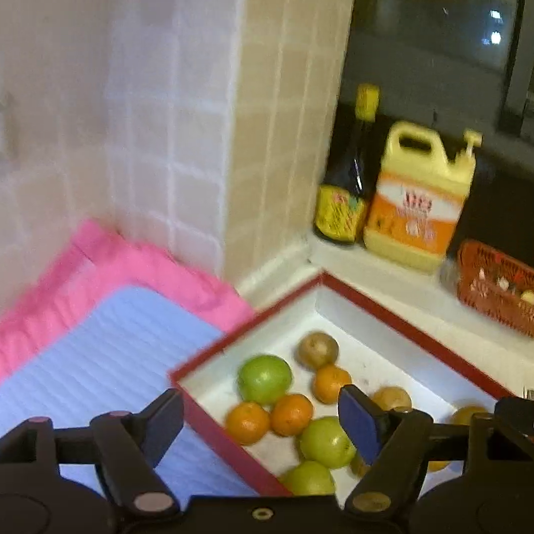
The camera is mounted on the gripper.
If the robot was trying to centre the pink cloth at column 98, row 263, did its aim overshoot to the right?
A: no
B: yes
B

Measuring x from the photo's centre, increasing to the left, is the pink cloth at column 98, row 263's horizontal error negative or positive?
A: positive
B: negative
A

